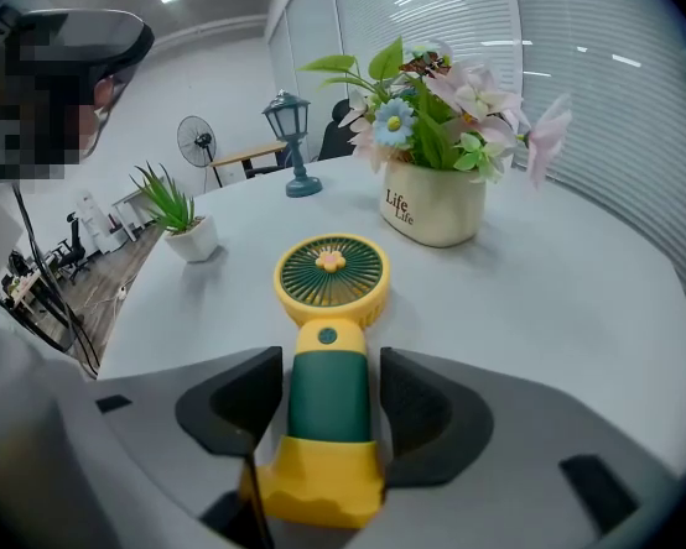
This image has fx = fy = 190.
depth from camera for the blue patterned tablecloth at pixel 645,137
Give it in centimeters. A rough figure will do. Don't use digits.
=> No blue patterned tablecloth in this image.
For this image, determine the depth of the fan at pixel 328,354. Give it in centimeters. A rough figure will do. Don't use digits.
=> Eight centimetres.
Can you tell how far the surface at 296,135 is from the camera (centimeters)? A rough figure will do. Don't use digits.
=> Twenty-six centimetres.
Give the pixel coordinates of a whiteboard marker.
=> Whiteboard marker not visible.
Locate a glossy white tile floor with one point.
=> Can't see any glossy white tile floor.
